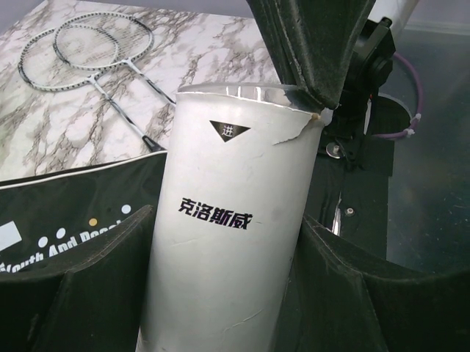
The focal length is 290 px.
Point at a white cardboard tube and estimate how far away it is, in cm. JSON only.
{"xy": [217, 275], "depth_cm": 9.7}
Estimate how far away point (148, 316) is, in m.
0.109
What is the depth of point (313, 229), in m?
0.114
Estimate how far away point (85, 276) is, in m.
0.078
